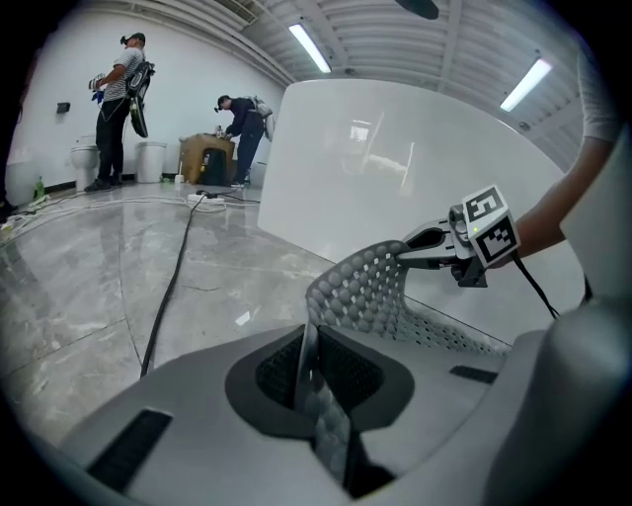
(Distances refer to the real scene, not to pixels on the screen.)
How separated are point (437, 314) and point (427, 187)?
34.8 centimetres

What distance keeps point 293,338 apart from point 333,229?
0.386 m

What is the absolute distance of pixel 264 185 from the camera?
0.523 meters

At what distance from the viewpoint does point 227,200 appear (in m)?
0.901

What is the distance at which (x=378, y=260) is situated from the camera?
0.716 ft

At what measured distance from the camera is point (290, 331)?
0.309 feet

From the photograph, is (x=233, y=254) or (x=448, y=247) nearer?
(x=448, y=247)

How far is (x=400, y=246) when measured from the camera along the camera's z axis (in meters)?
0.237

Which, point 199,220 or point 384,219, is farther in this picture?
point 199,220

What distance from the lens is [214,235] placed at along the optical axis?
41.3cm

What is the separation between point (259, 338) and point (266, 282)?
0.222 metres

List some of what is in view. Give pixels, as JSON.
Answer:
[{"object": "mat", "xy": [369, 286]}]

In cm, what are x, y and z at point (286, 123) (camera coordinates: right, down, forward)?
(-9.5, -44.3, 41.3)

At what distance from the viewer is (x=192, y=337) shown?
0.474ft

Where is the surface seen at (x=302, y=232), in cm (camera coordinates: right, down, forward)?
(-4.0, -6.7, 49.6)

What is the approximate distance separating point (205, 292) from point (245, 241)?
24.3 cm

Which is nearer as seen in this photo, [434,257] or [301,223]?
[434,257]

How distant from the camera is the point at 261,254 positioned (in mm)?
392
